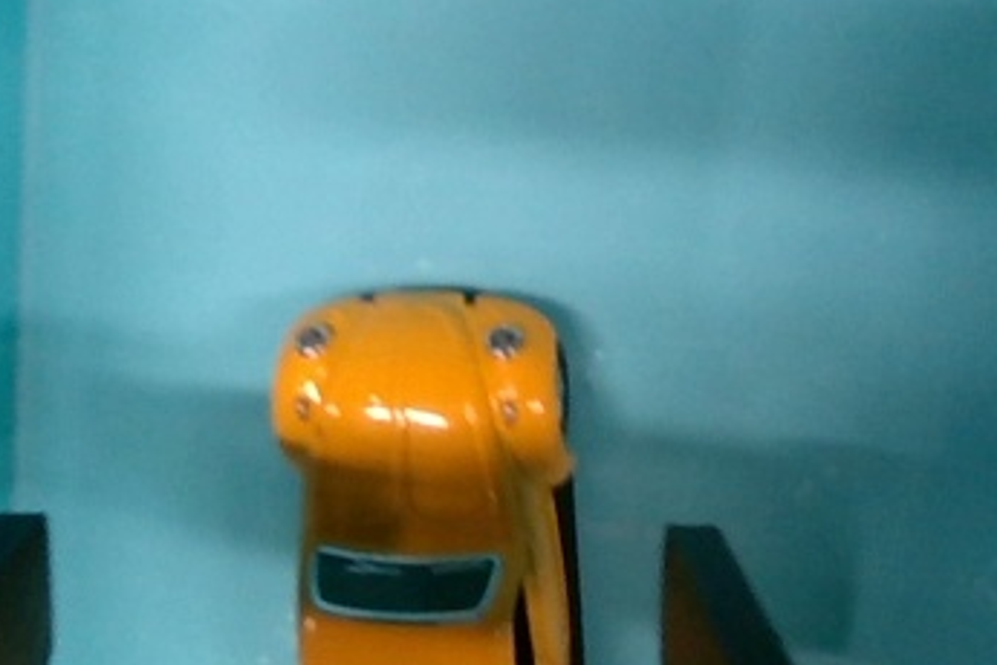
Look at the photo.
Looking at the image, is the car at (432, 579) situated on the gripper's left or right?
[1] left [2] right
[2]

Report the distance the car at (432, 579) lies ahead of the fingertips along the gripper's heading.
0.008 m

